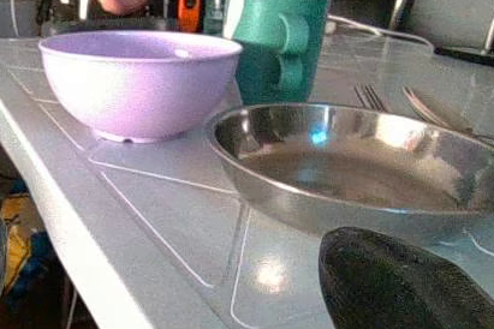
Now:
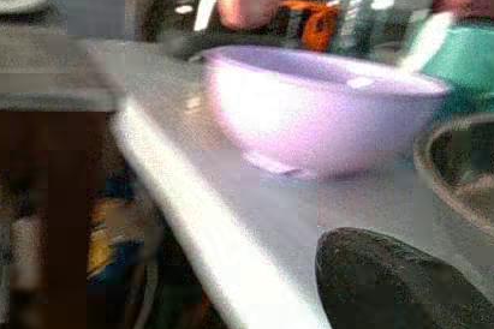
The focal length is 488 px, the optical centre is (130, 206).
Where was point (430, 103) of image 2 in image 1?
[227, 63]
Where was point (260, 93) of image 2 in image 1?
[81, 75]
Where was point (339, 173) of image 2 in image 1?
[168, 136]
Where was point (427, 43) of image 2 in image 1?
[233, 12]
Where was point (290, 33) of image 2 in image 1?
[167, 11]
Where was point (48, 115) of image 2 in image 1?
out of view
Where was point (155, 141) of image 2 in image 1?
[19, 130]
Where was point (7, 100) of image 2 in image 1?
out of view
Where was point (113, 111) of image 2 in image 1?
out of view
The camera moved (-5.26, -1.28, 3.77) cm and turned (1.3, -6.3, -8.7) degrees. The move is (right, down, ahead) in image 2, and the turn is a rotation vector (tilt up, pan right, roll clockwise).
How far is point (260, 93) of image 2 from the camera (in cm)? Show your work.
In image 1: (81, 75)
Lens distortion: small
Corrected for the turn = (81, 75) rotated by (-1.3, 6.3, 8.7) degrees = (154, 85)
Shift in x = 154 − 260 = -106 px
Pixels from centre = 154 − 130 = 24 px
Depth = (focal length × move right − pixels from centre × move ahead) / shift = (488 × (-5.26) − 24 × 3.77) / (-106) = (-2566.88 − 90.48) / (-106) = -2657.36 / (-106) = 25.1 cm
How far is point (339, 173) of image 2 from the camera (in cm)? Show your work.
In image 1: (168, 136)
Lens distortion: small
Corrected for the turn = (168, 136) rotated by (-1.3, 6.3, 8.7) degrees = (232, 157)
Shift in x = 232 − 339 = -107 px
Pixels from centre = 232 − 130 = 102 px
Depth = (focal length × move right − pixels from centre × move ahead) / shift = (488 × (-5.26) − 102 × 3.77) / (-107) = (-2566.88 − 384.54) / (-107) = -2951.42 / (-107) = 27.6 cm
